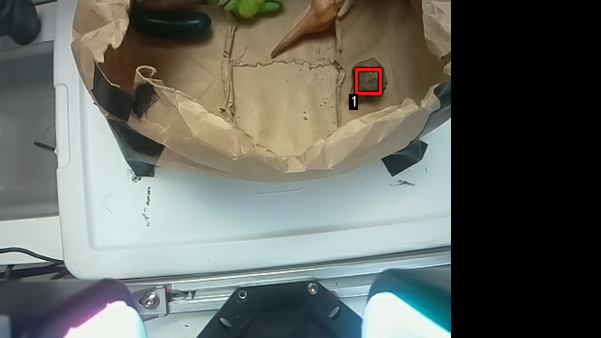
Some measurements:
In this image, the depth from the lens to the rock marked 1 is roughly 26.6 cm.
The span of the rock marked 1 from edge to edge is 3.0 cm.
